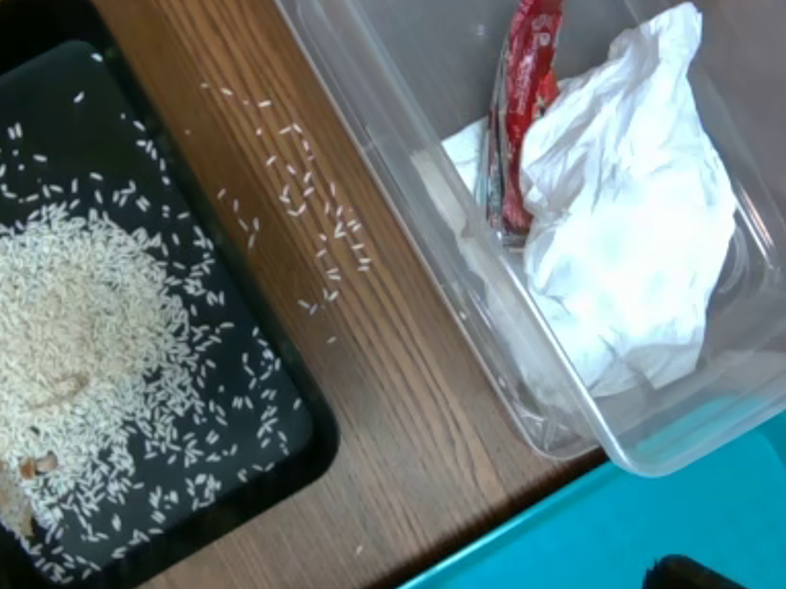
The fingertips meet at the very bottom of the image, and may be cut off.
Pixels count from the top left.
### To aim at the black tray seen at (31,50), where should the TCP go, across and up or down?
Shift 15.4cm to the left and 6.0cm up.

